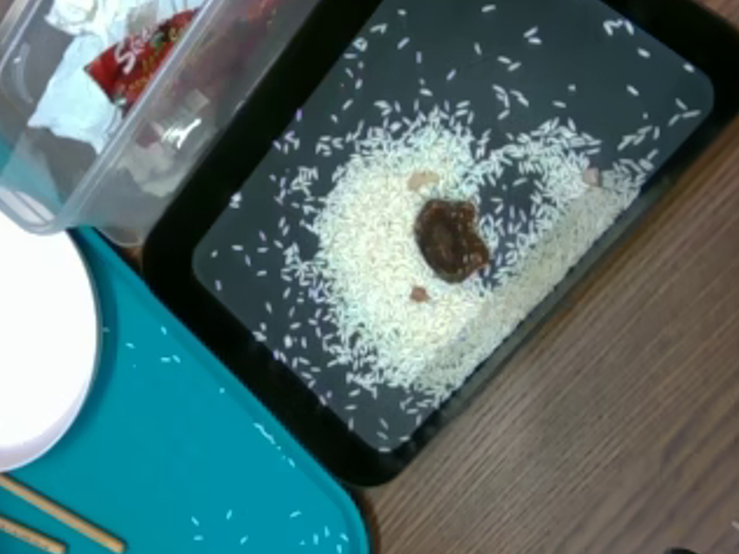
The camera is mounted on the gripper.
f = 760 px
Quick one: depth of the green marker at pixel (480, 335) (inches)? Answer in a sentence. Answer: I don't see a green marker.
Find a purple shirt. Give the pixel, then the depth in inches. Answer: This image doesn't seem to have a purple shirt in it.
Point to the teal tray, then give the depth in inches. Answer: (242, 524), 17.2 inches
